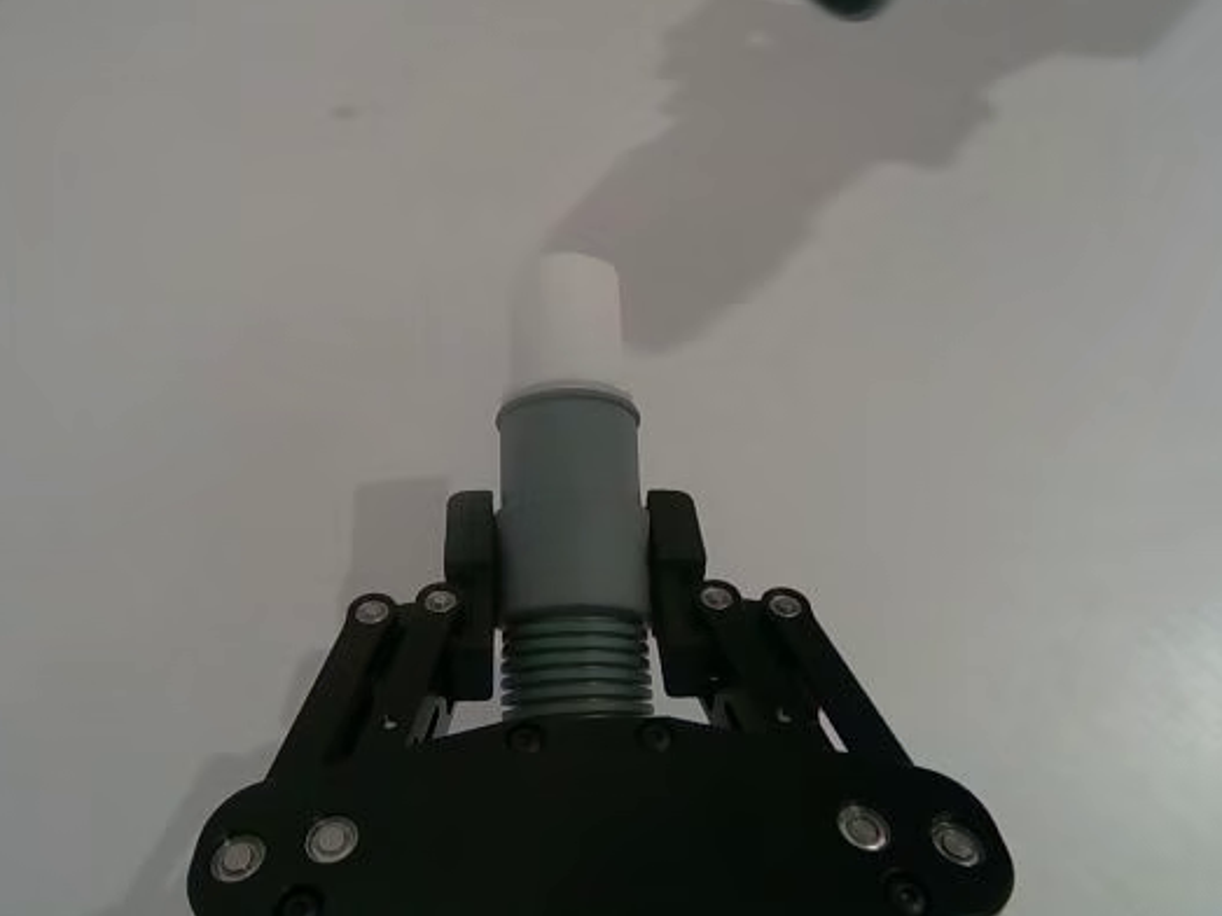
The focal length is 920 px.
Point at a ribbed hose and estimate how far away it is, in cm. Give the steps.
Position in the image: (568, 662)
Opposite edges: (502, 667), (647, 665)
Size in the image = sqrt((647 - 502)^2 + (667 - 665)^2) = 145 px
True size: about 2.2 cm
Depth = focal length * true size / size in the image = 920 * 2.2 / 145 = 14.0 cm
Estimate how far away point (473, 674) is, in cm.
14.1
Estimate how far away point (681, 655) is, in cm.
14.1
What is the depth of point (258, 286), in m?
0.27
